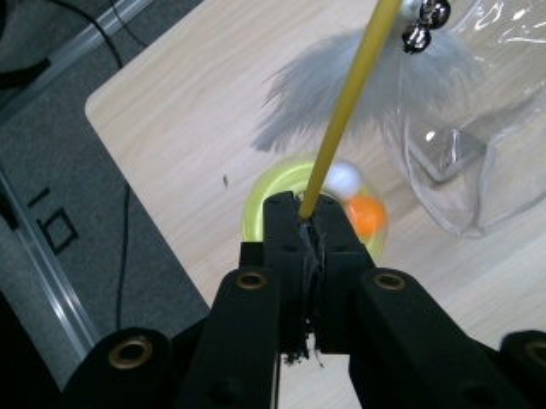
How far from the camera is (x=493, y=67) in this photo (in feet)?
1.433

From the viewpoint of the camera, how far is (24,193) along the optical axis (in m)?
1.271

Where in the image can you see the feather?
[314,92]

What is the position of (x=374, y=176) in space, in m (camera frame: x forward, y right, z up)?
(0.451, 0.123, 0.034)

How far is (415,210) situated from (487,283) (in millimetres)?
114

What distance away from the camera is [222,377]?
5.1cm

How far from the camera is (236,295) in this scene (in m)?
0.070

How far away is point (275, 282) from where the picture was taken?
0.075 metres

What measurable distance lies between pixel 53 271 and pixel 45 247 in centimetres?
8.8

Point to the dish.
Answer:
(267, 193)

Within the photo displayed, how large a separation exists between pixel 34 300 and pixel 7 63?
0.853 meters

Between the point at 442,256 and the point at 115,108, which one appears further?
the point at 115,108

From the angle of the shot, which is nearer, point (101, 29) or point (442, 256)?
point (442, 256)

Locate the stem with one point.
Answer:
(348, 103)

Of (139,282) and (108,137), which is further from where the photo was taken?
(139,282)

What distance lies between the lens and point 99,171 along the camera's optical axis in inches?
48.47

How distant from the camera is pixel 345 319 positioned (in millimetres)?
85

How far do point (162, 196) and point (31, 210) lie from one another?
1.033 metres

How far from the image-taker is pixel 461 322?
42.7cm

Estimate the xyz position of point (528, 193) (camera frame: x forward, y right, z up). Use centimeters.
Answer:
(42.2, 28.9, 1.3)
